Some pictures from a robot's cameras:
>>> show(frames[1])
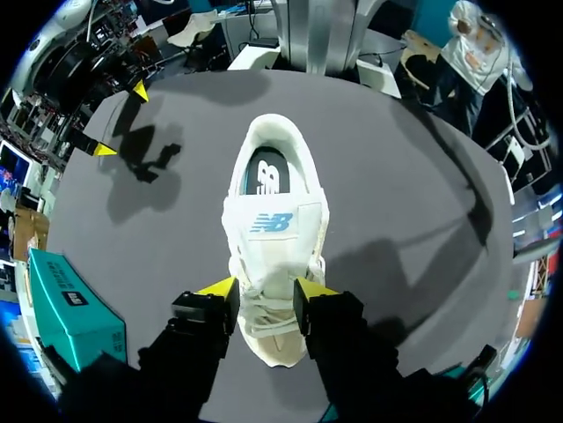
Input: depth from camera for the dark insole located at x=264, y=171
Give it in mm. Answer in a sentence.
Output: From where the picture was taken, the dark insole located at x=264, y=171 is about 226 millimetres away.
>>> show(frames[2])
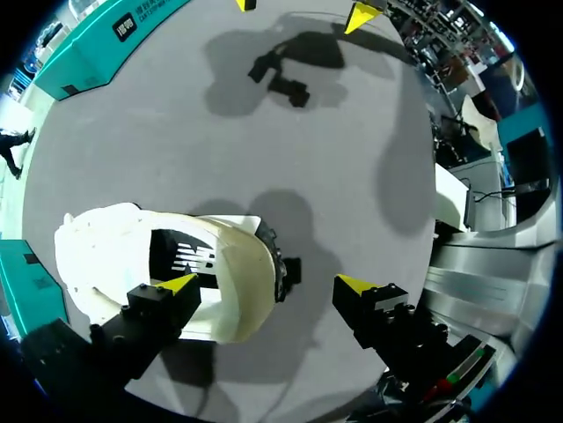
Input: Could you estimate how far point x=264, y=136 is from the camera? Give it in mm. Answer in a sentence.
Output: From where the picture was taken, point x=264, y=136 is about 198 millimetres away.
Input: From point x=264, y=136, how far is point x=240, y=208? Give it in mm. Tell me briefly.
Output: distance from point x=264, y=136 to point x=240, y=208 is roughly 85 millimetres
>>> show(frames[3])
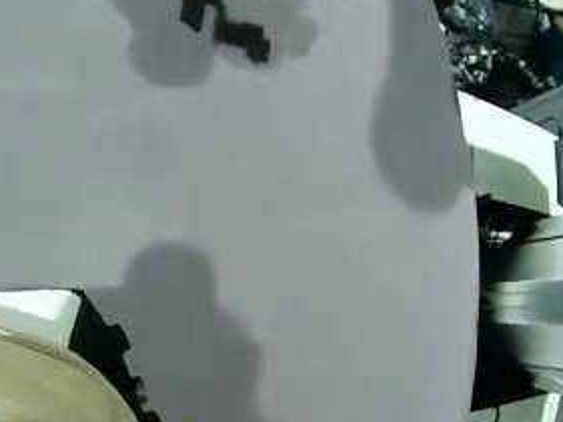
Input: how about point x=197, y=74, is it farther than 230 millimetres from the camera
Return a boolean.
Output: true
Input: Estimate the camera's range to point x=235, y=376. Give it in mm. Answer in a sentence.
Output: By my estimate, point x=235, y=376 is 323 millimetres from the camera.
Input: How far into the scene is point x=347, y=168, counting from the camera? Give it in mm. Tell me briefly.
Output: The range from the camera to point x=347, y=168 is 400 millimetres.
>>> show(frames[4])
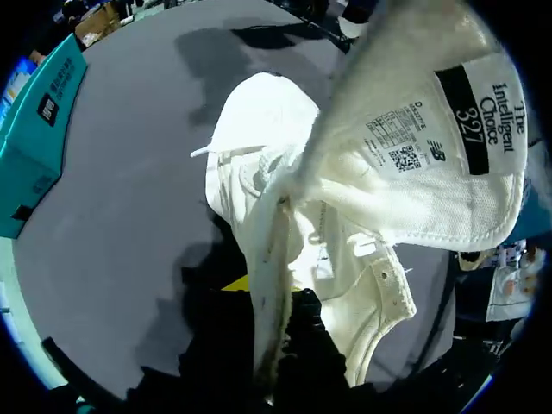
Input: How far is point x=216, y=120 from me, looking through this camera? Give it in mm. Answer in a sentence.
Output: The estimated depth of point x=216, y=120 from the camera is 197 millimetres.
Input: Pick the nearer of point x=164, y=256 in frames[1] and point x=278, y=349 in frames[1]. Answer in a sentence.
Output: Depth-wise, of point x=164, y=256 in frames[1] and point x=278, y=349 in frames[1], the nearer is point x=278, y=349 in frames[1].
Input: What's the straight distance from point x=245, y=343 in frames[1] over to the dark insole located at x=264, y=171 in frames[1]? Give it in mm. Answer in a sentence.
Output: Point x=245, y=343 in frames[1] and the dark insole located at x=264, y=171 in frames[1] are 236 millimetres apart.
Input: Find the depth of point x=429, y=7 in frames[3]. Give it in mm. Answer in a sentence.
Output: Point x=429, y=7 in frames[3] lies at roughly 512 millimetres from the camera.
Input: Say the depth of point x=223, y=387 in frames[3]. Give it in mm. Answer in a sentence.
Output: From the lens, point x=223, y=387 in frames[3] is about 317 millimetres away.
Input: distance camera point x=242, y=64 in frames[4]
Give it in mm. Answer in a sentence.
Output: The z-distance from the camera to point x=242, y=64 in frames[4] is 226 millimetres.
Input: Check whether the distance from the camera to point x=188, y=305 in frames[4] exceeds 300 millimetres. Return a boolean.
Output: false
